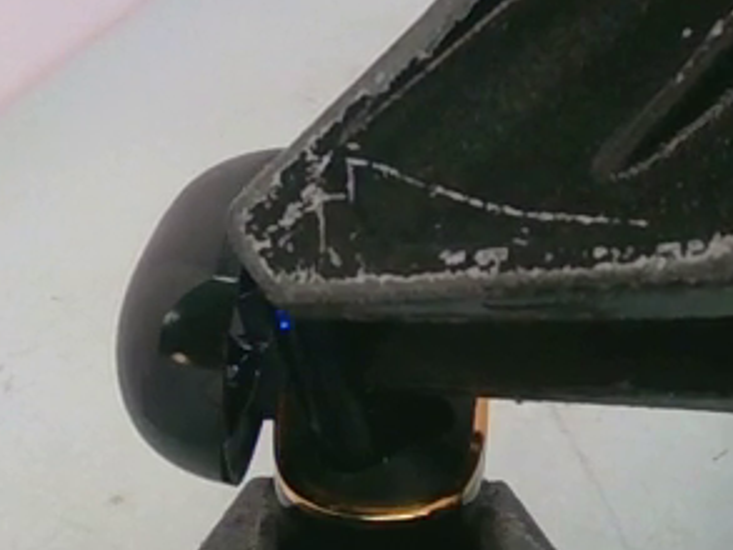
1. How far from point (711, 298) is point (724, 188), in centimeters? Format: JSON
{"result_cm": 0.8}
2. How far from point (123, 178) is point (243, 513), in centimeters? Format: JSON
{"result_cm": 53.2}
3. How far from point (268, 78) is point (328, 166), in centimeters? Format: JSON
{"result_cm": 59.3}
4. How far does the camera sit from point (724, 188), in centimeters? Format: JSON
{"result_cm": 8.1}
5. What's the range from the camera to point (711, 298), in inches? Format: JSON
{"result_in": 3.1}
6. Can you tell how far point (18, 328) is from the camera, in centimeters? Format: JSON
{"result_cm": 54.8}
